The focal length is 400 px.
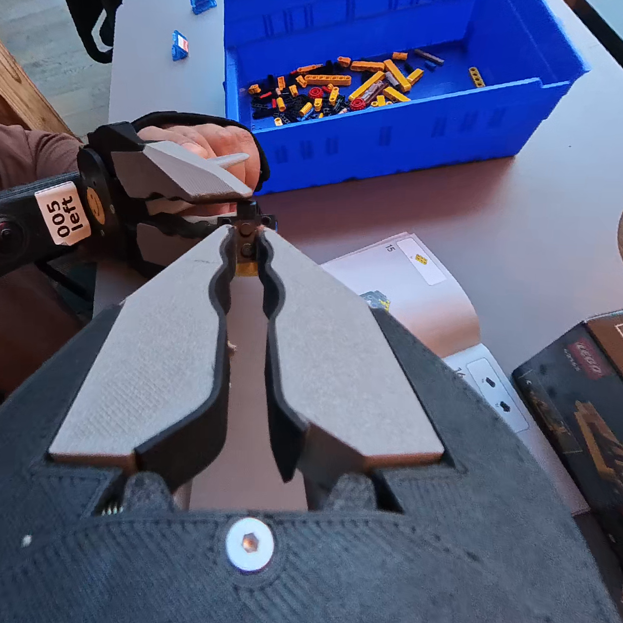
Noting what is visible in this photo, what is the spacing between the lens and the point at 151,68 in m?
0.513

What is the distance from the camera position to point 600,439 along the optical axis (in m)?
0.262

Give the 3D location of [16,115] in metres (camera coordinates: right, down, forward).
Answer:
(-0.677, -0.449, 0.776)

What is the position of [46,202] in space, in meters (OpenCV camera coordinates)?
(-0.167, -0.069, 0.221)

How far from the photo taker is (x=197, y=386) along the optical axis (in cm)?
7.5

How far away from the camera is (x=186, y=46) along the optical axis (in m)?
0.509

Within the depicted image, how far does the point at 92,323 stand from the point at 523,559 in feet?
0.276

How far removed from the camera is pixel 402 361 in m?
0.087

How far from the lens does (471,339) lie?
34.6 centimetres

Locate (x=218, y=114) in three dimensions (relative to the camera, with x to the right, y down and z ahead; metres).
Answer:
(-0.120, -0.250, 0.467)

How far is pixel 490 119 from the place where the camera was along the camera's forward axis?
0.353 m

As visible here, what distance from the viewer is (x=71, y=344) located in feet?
0.257

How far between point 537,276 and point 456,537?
357mm

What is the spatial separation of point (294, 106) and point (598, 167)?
0.305m

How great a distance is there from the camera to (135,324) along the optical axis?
8.5cm
